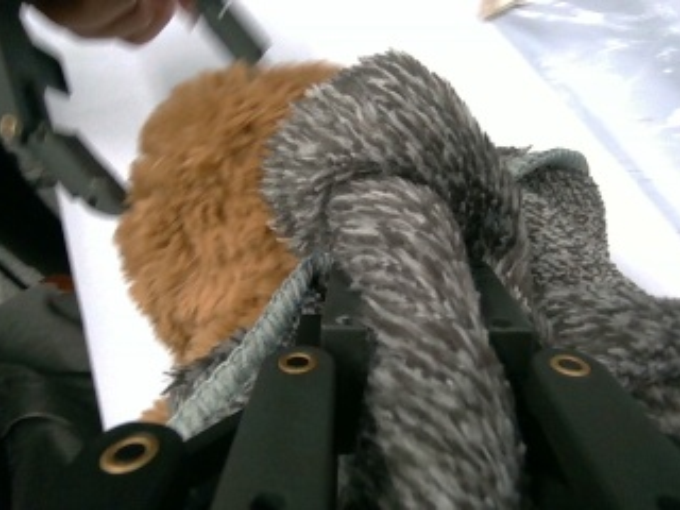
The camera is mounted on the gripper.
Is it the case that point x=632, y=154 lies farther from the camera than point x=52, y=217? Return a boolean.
false
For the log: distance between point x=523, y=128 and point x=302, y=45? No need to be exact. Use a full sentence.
A string stretched from point x=523, y=128 to point x=302, y=45 would measure 7 inches.
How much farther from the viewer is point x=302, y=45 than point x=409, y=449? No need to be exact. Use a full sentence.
The camera's distance to point x=302, y=45 is greater than its distance to point x=409, y=449 by 10 inches.
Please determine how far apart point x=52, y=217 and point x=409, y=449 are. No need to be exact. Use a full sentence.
Point x=409, y=449 lies at a distance from point x=52, y=217 of about 22 inches.
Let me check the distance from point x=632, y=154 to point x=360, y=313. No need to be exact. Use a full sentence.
Measured point to point, point x=632, y=154 and point x=360, y=313 are 9 inches apart.
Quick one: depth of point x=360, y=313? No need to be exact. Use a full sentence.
From where the picture was taken, point x=360, y=313 is about 3 inches away.
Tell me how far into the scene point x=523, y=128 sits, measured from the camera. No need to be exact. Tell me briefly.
The depth at point x=523, y=128 is 10 inches.
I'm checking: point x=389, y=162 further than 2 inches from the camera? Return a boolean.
true
